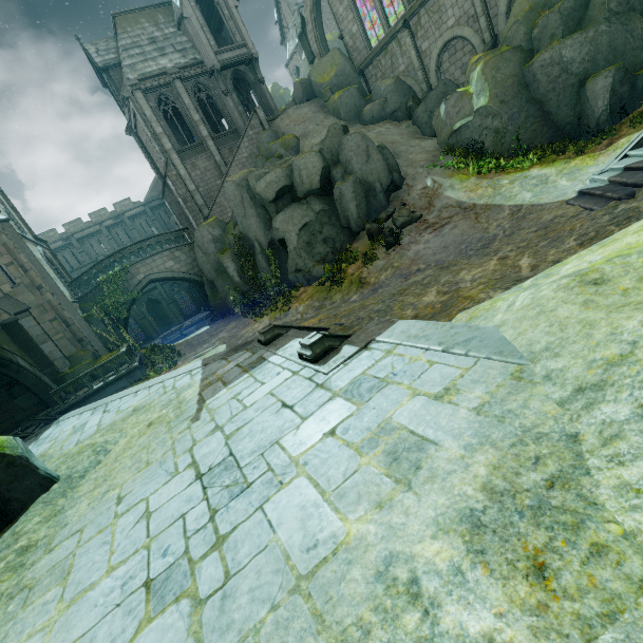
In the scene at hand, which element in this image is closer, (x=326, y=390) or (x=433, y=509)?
(x=433, y=509)

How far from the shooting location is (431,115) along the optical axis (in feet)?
69.1

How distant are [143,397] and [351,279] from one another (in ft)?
33.9

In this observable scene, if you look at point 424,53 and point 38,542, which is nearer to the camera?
point 38,542

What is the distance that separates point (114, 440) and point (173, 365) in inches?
416

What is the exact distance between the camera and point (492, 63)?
1660 centimetres

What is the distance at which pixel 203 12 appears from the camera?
103 ft

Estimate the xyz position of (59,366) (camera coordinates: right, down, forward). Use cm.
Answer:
(-1498, 263, 1916)

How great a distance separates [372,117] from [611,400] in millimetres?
25618

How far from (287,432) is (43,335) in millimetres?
20955

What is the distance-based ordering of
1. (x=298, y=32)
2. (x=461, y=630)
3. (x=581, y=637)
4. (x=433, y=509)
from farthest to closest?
1. (x=298, y=32)
2. (x=433, y=509)
3. (x=461, y=630)
4. (x=581, y=637)

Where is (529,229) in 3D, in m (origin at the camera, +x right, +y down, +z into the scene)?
(6.73, -2.96, 11.06)

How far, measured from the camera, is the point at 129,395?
1177 cm

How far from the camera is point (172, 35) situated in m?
28.7

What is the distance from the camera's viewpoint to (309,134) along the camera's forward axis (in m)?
25.3

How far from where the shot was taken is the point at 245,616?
259 centimetres

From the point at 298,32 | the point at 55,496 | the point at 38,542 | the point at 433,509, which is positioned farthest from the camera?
the point at 298,32

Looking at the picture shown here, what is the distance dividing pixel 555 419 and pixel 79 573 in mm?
5554

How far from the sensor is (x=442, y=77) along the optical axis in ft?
75.3

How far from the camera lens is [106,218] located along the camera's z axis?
41.6 metres

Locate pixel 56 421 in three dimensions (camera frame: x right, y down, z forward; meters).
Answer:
(-10.82, 4.12, 13.63)

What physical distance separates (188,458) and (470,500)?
441 centimetres

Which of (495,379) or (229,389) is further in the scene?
(229,389)
